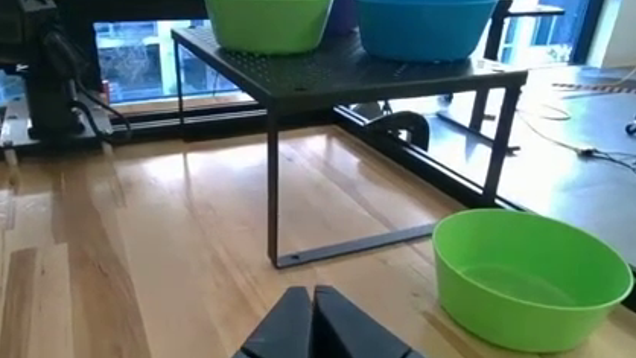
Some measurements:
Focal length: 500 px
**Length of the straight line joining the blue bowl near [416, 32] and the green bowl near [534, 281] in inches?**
Straight line: 8.4 in.

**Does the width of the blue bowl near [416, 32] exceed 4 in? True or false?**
False.

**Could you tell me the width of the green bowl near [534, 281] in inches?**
Best guess: 4.3 in.

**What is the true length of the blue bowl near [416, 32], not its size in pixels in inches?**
Best guess, 3.9 in.

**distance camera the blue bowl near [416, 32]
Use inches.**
About 15.6 in.

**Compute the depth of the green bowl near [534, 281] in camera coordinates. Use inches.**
Estimated at 14.5 in.

